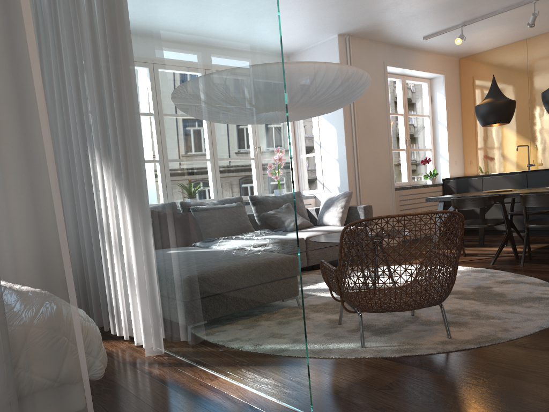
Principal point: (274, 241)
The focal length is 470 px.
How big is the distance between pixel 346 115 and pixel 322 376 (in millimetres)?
4504

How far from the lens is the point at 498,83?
727cm

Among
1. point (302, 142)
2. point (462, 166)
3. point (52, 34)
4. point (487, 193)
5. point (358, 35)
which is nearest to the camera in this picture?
point (52, 34)

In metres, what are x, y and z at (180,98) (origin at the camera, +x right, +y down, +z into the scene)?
(-0.45, -0.69, 2.29)

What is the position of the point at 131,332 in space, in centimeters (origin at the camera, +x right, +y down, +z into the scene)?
(-91, 58, 302)

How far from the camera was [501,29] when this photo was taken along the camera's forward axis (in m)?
6.35

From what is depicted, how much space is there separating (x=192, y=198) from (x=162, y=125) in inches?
17.9

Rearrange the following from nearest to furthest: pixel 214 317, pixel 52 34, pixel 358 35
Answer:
1. pixel 214 317
2. pixel 52 34
3. pixel 358 35

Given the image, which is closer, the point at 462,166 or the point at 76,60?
the point at 76,60

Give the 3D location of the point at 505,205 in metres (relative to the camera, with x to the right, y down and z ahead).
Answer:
(3.28, -0.52, 6.72)

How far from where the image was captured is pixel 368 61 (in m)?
6.31

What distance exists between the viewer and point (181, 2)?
2174mm

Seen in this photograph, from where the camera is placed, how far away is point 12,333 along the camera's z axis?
1.22m

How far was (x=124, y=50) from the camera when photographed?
2471mm

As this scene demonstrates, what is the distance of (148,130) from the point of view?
8.57ft

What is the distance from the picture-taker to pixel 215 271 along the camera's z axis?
2251 mm

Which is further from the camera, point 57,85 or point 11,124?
point 57,85

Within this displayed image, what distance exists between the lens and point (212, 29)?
6.60 ft

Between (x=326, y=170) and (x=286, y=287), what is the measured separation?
4.74m

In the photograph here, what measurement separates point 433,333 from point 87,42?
8.82 ft

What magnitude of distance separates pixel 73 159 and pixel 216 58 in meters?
1.84

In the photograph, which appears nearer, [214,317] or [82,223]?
[214,317]

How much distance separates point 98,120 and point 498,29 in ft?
18.8
